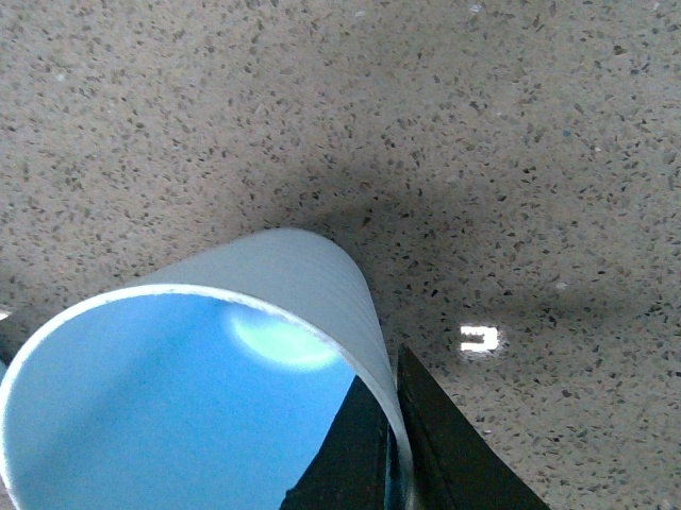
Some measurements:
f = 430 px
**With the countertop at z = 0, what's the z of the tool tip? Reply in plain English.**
The drop is 5.2 centimeters.

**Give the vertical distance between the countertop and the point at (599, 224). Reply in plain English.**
Its height is 0.0 centimeters.

